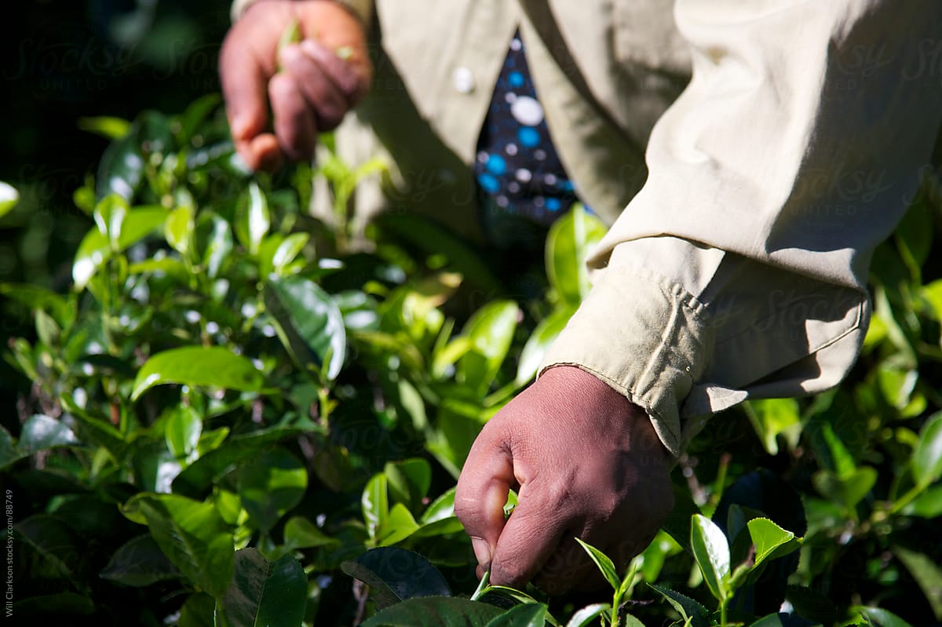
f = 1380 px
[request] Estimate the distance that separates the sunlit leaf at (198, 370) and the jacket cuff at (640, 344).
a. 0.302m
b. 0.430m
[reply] a
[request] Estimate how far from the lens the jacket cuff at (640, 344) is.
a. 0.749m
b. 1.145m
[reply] a
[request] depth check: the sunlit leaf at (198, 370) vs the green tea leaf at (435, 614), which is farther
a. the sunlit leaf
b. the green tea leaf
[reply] a
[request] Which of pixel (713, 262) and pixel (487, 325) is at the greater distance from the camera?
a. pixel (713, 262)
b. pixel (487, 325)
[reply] b
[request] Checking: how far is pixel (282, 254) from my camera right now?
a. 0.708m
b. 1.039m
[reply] b
